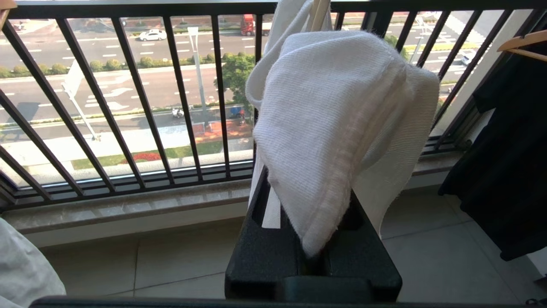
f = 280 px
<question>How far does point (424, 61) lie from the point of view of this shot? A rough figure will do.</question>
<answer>4 feet</answer>
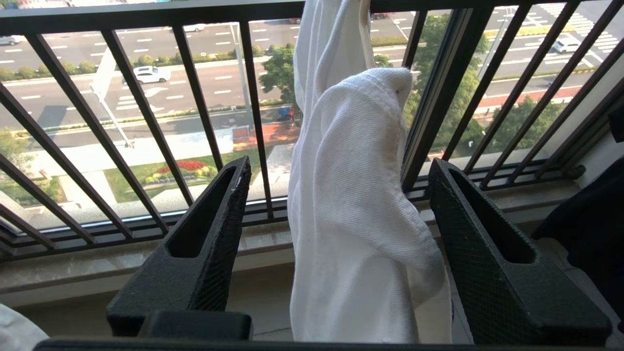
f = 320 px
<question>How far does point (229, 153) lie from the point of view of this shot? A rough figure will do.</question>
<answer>3 feet</answer>
